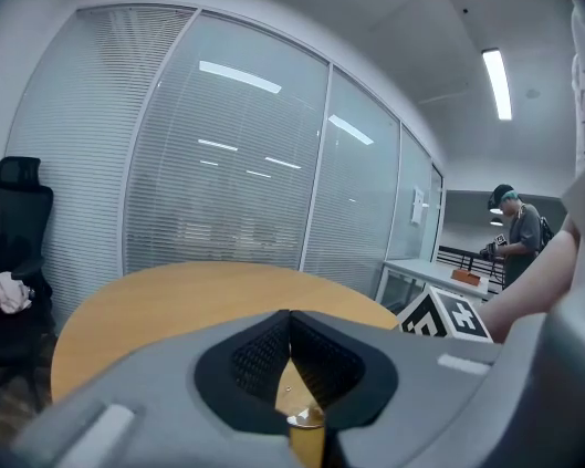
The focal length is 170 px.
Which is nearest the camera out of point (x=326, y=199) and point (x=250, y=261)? Point (x=250, y=261).
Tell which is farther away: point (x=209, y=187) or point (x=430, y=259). Point (x=430, y=259).
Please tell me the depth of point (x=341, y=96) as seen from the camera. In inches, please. 44.7 in.
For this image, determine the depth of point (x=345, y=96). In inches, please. 45.6 in.
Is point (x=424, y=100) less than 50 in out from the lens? No.
